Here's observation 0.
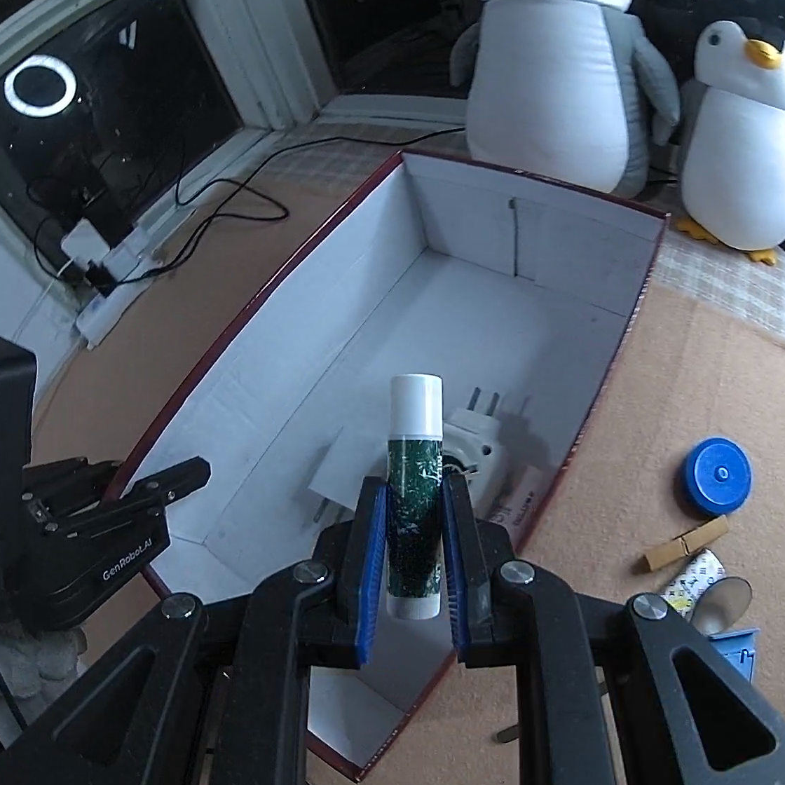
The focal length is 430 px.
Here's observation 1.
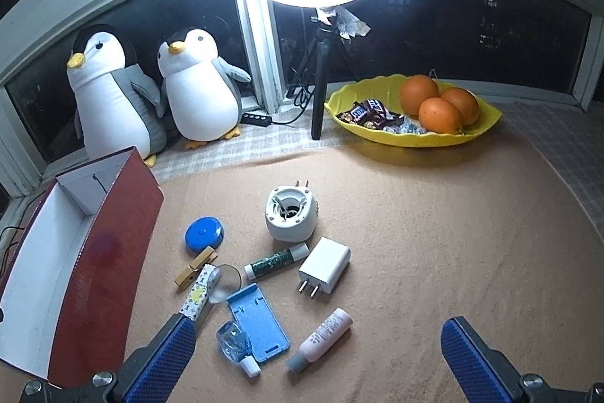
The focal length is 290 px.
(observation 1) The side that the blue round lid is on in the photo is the left.
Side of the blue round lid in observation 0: right.
